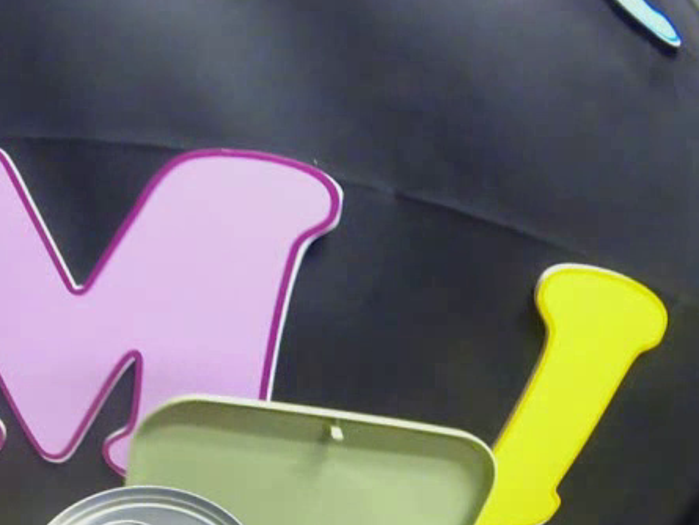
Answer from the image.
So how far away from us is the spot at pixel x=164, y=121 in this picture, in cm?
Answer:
It's about 31.3 cm away.
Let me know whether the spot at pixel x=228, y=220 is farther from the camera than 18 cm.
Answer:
yes
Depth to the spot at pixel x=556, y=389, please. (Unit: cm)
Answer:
I'd estimate 40.3 cm.
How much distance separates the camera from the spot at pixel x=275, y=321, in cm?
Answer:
Depth: 34.8 cm.
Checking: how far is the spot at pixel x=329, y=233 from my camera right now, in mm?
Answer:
It's about 347 mm away.
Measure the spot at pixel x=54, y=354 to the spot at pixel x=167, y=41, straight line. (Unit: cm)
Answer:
They're about 27.2 cm apart.
